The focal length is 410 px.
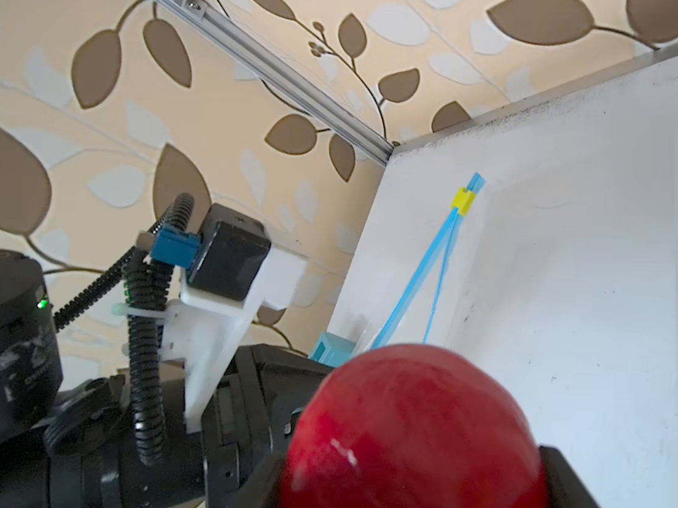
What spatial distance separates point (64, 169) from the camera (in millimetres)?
632

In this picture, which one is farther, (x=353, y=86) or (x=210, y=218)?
(x=353, y=86)

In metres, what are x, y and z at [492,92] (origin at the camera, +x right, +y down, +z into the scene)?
(0.224, -0.221, 0.562)

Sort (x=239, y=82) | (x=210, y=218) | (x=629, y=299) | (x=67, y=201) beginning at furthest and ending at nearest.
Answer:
(x=239, y=82) → (x=67, y=201) → (x=629, y=299) → (x=210, y=218)

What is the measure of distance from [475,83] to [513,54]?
0.082 m

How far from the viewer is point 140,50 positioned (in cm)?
67.1

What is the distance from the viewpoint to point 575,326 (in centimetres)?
33.9

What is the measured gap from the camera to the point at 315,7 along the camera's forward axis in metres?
0.573

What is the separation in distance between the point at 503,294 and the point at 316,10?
44.1 cm

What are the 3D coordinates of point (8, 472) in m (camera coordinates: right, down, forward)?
(-0.131, 0.082, 0.197)

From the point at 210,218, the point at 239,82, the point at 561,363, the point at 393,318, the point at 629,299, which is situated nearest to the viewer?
the point at 210,218

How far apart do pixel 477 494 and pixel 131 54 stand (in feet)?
2.457

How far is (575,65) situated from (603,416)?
14.96 inches

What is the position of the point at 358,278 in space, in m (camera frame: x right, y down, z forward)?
(0.039, 0.037, 0.703)

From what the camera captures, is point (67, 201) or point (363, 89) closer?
point (67, 201)

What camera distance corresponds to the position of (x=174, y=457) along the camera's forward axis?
21.0 centimetres

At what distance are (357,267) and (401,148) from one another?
0.248 metres

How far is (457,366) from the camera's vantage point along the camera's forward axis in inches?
3.38

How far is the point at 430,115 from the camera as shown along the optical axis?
2.233ft

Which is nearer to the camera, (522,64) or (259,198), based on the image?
(522,64)

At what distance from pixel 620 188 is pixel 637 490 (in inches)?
9.34

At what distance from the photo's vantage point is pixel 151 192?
26.73 inches

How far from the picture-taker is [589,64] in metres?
0.444
